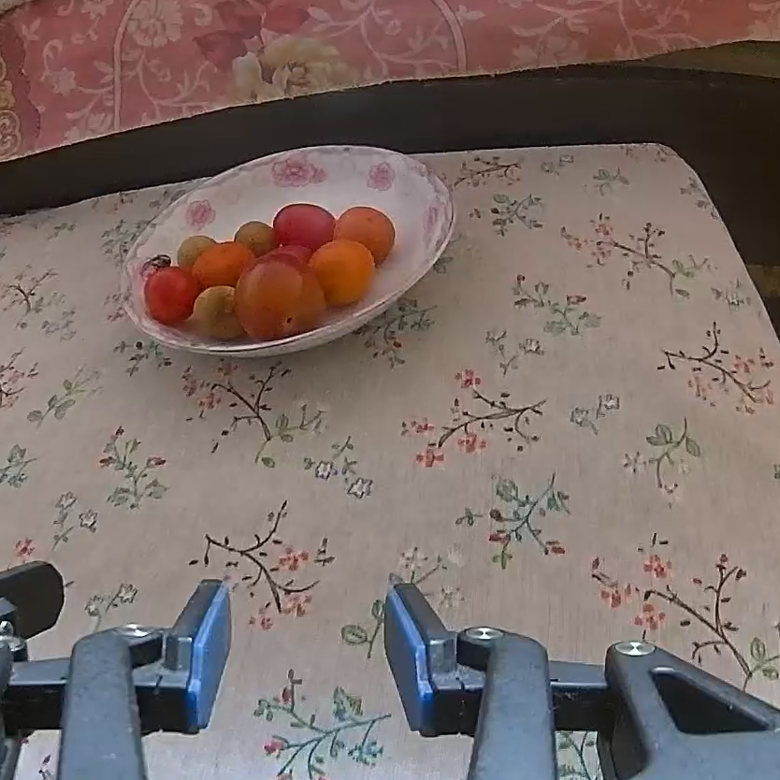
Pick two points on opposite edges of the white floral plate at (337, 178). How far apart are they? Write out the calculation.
Actual size ≈ 17.7 cm
Opposite edges: (122, 299), (452, 205)
Size in pixels = √((452 − 122)² + (299 − 205)²) = 343 px
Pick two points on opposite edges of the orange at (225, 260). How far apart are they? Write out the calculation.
Actual size ≈ 3.1 cm
Opposite edges: (200, 286), (243, 244)
Size in pixels = √((243 − 200)² + (286 − 244)²) = 60 px
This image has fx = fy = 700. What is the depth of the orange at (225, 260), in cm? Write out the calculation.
Distance = focal length × actual size ÷ size in pixels = 700 × 3.1 ÷ 60 = 36.2 cm
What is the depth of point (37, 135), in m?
0.476
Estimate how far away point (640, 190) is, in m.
0.357
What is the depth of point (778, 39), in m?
0.311
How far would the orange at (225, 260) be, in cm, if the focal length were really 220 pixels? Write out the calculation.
Distance = focal length × actual size ÷ size in pixels = 220 × 3.1 ÷ 60 = 11.4 cm
